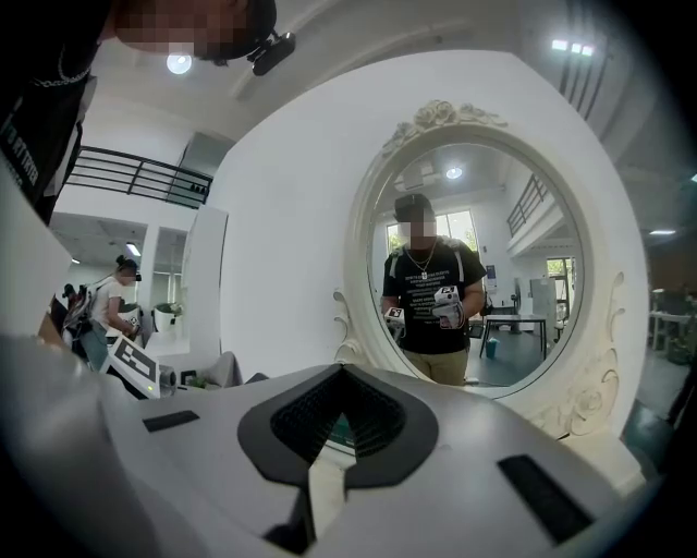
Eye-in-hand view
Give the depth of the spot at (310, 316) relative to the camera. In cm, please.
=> roughly 47.0 cm
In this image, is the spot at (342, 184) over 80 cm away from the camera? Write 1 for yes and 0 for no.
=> 0
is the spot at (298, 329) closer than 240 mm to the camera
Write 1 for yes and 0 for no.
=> 0
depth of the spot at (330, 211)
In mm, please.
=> roughly 446 mm
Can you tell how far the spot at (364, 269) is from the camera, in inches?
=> roughly 14.5 in
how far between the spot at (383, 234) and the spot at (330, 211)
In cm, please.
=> roughly 17.8 cm
